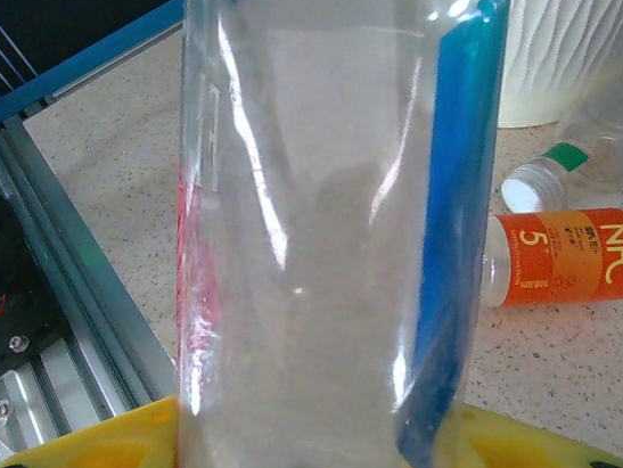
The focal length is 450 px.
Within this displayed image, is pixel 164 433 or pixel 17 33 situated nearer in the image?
pixel 164 433

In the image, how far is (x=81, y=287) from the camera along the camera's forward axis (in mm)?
378

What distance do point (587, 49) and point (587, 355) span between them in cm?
21.7

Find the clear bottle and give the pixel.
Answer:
[318,236]

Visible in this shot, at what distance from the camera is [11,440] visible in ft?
0.990

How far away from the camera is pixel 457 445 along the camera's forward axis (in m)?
0.067

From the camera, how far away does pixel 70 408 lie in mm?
310

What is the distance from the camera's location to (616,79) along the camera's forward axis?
1.189ft

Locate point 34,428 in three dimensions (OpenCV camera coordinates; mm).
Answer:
(-198, 139, 304)

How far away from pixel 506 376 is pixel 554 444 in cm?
23.5

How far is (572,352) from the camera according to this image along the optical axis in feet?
0.922

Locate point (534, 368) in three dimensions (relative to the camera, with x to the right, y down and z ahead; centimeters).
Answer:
(14.0, 8.4, 27.9)

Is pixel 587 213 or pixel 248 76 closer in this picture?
pixel 248 76

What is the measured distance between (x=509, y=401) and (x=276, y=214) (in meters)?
0.255

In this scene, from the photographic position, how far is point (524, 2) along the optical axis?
30.2 cm

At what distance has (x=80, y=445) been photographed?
66 millimetres

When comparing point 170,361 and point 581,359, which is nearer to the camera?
point 581,359

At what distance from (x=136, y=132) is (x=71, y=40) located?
9.69 inches
